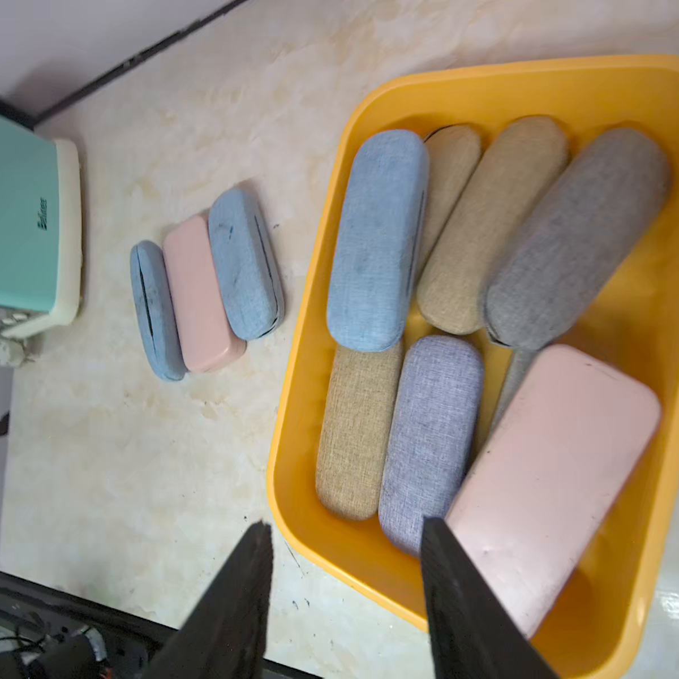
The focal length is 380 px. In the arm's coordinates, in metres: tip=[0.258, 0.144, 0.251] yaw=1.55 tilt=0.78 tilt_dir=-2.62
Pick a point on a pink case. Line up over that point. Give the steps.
Pink case: at (576, 428)
Going straight down, the gripper lands at: (471, 459)
Offset right in the image ≈ 0.062 m
Offset up in the image ≈ 0.021 m
Image right, in the arm's axes = (cos(yaw), sin(yaw)) = (cos(1.55), sin(1.55)) = (0.021, 1.000)
Image up, in the arm's axes = (-sin(yaw), cos(yaw)) = (-1.000, 0.021)
Move = offset right * image right + offset up * image up = 0.062 * (0.021, 1.000) + 0.021 * (-1.000, 0.021) = (-0.020, 0.062) m
Target = tip + move = (0.258, 0.144) + (-0.020, 0.062) = (0.238, 0.206) m
Distance to move = sqrt((-0.020)^2 + 0.062^2) = 0.065 m
Lined up already (within 0.02 m)? 0.065 >= 0.02, so no
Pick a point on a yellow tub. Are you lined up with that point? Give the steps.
Yellow tub: at (644, 329)
Going straight down, the gripper lands at: (471, 459)
Offset right in the image ≈ 0.110 m
Offset up in the image ≈ 0.082 m
Image right, in the arm's axes = (cos(yaw), sin(yaw)) = (cos(1.55), sin(1.55)) = (0.021, 1.000)
Image up, in the arm's axes = (-sin(yaw), cos(yaw)) = (-1.000, 0.021)
Move = offset right * image right + offset up * image up = 0.110 * (0.021, 1.000) + 0.082 * (-1.000, 0.021) = (-0.080, 0.112) m
Target = tip + move = (0.258, 0.144) + (-0.080, 0.112) = (0.178, 0.256) m
Distance to move = sqrt((-0.080)^2 + 0.112^2) = 0.138 m
Lined up (within 0.02 m)? 0.138 >= 0.02, so no
